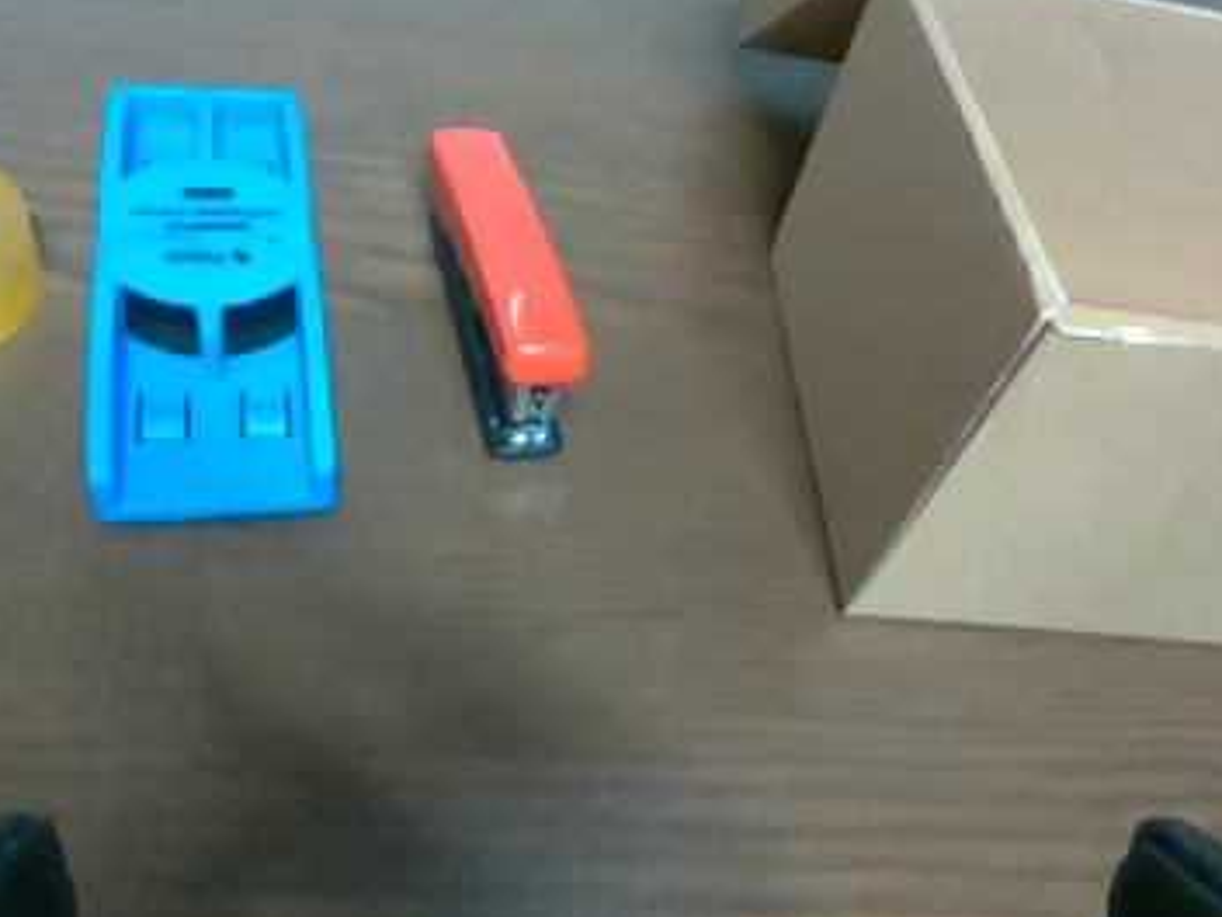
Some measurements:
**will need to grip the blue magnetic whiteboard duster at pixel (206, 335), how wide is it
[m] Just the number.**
0.051

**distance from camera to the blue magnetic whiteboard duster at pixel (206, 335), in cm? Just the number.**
26.0

